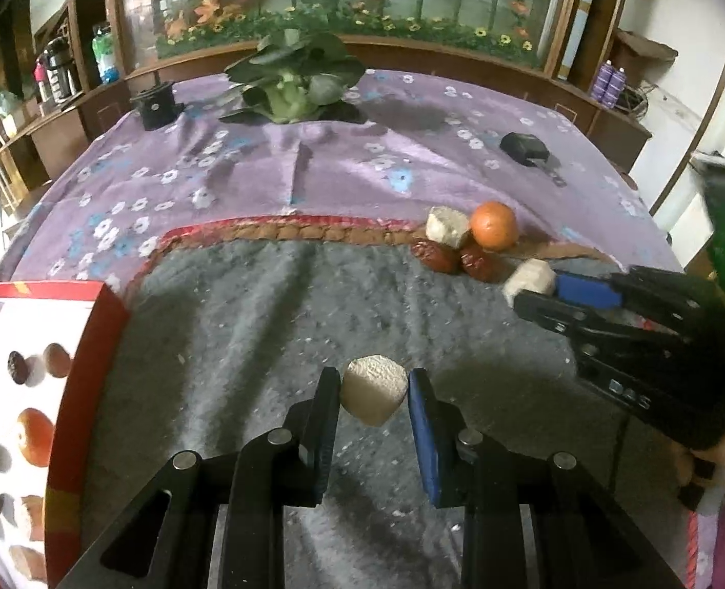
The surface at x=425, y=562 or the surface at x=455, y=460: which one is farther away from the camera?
the surface at x=425, y=562

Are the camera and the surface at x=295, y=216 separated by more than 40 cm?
no

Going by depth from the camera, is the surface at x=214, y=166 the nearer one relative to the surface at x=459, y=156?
yes

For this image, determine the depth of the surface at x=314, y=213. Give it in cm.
~22.1 cm

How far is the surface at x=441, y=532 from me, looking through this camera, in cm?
~11.1 cm

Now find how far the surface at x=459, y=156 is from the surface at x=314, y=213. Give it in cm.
~18.8 cm

